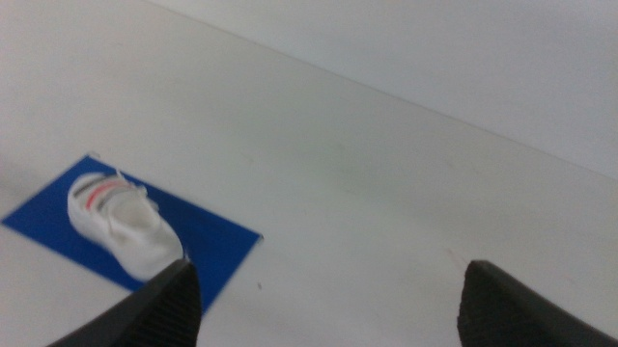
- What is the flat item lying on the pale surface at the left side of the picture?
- A blue rectangular mat or sheet
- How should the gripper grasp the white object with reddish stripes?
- Close gently around its sides, then lift
- What depth would a depth sensor at the camera report for the point near (121,224)?
- about 34.1 centimetres
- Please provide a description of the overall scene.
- A plain, pale grey surface fills most of the view, with a lighter area at the upper right. On the left, a white object with reddish stripes rests on a flat blue rectangle. The dark fingers of a gripper are visible at the bottom edge.
